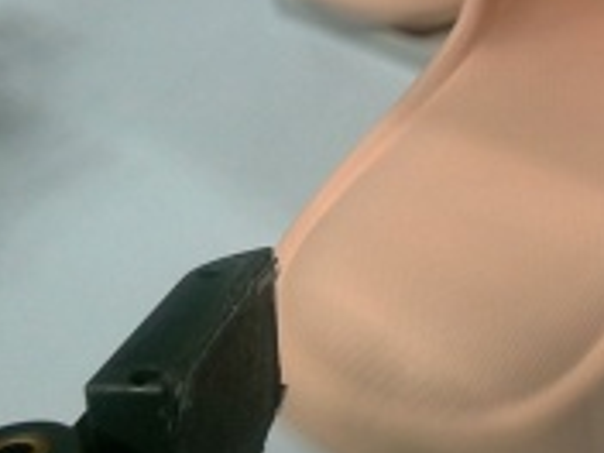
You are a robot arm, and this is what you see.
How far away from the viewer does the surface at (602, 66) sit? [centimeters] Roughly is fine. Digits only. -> 18
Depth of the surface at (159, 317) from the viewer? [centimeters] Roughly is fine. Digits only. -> 8
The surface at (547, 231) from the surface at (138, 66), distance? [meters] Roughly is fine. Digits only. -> 0.23
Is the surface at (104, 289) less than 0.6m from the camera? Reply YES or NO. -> YES
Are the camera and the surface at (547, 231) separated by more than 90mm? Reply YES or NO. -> YES
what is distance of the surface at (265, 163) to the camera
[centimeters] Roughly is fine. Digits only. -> 26
